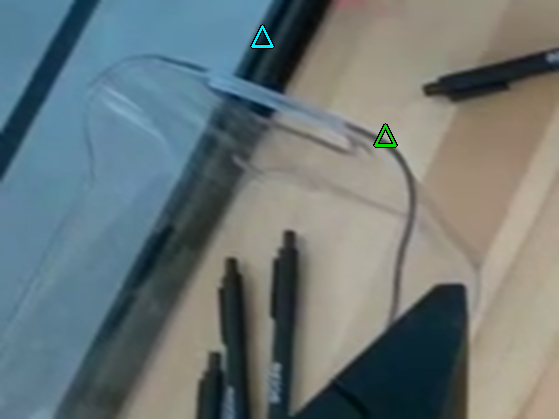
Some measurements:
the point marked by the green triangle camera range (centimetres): 42
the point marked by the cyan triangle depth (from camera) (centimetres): 45
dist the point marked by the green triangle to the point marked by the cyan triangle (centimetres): 9
